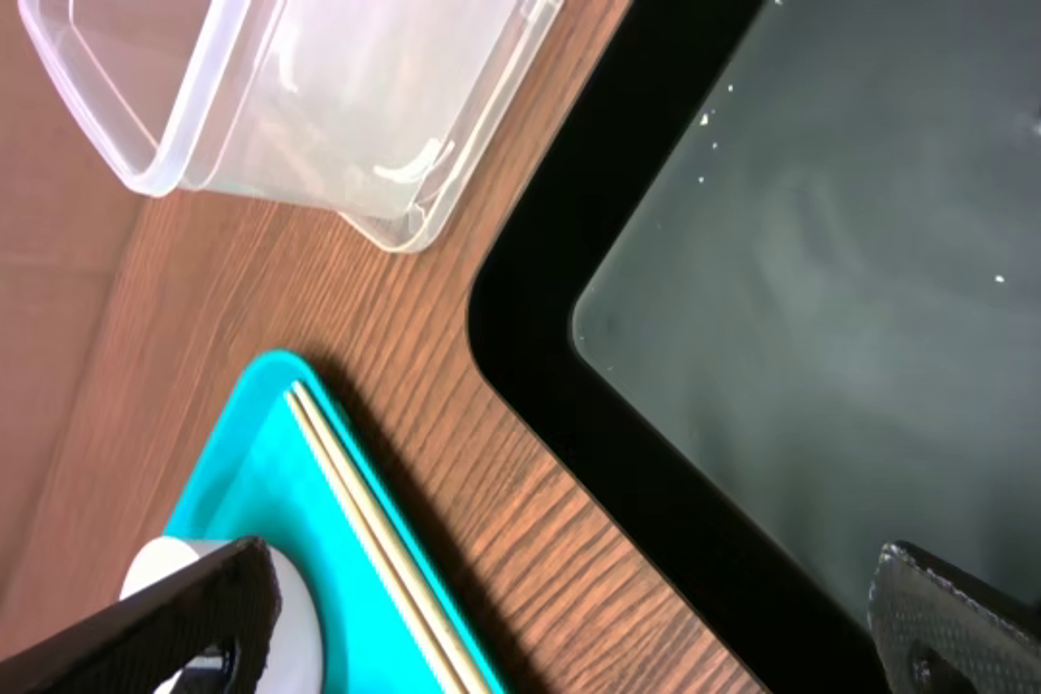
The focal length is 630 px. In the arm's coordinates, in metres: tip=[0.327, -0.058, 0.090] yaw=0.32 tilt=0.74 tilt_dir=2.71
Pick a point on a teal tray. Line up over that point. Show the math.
Teal tray: pixel (257, 492)
Spot straight below the gripper: (768, 483)
Error right in the picture: about -0.272 m
Error up in the picture: about -0.032 m
Picture right, in the arm's axes = (cos(yaw), sin(yaw)) = (cos(0.32), sin(0.32)) = (0.949, 0.315)
Picture up, in the arm's axes = (-sin(yaw), cos(yaw)) = (-0.315, 0.949)
Move = error right * picture right + error up * picture up = -0.272 * (0.949, 0.315) + (-0.032) * (-0.315, 0.949) = (-0.248, -0.116) m
Target = tip + move = (0.327, -0.058) + (-0.248, -0.116) = (0.079, -0.174) m
Length of the move = sqrt((-0.248)^2 + (-0.116)^2) = 0.274 m
Lined up before moving (within 0.02 m)? 0.274 >= 0.02, so no
